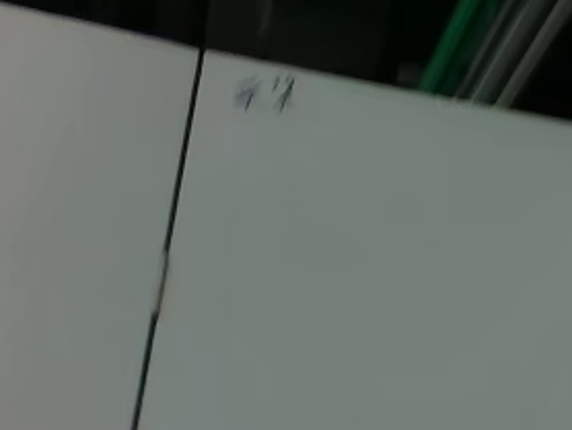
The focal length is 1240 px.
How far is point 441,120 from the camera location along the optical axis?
0.892 metres

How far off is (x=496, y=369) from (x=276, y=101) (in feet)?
0.791

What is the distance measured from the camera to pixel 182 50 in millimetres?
889

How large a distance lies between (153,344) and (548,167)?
12.13 inches

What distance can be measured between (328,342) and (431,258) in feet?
0.314

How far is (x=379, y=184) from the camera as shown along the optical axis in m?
0.869

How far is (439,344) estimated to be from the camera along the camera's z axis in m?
0.829

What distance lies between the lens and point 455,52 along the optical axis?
3.079 m

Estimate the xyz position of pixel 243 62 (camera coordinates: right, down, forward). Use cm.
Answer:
(-2.9, -10.6, 89.4)

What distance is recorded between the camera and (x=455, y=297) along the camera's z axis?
2.769ft

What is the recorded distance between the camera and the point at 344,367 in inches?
32.14

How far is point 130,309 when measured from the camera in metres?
0.817

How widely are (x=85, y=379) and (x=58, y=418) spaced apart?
0.029 m

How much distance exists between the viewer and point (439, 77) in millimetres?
3185

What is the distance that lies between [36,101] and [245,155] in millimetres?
142

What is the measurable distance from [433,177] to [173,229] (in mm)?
184

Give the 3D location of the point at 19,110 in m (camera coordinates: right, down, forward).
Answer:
(-0.175, -0.068, 0.860)

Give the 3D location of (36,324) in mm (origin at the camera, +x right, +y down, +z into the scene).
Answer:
(-158, 70, 809)
